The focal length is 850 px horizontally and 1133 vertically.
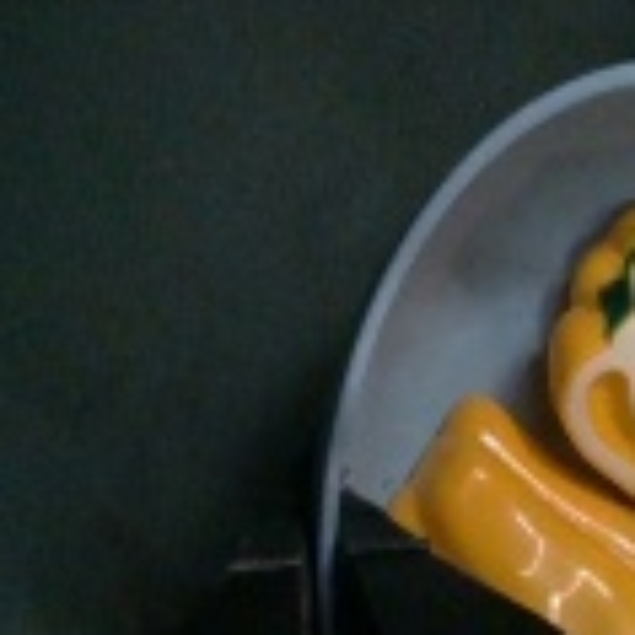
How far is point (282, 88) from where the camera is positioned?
0.205 meters

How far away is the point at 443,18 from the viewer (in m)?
0.210

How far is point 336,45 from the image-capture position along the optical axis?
0.208m

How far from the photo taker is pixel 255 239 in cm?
20.1

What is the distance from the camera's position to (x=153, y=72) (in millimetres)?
204

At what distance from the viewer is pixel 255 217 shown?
0.202 m

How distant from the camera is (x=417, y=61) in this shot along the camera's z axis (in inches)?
8.20

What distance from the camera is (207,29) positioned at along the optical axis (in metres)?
0.206

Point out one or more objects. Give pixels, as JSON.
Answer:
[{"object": "black worktop", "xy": [45, 250]}]
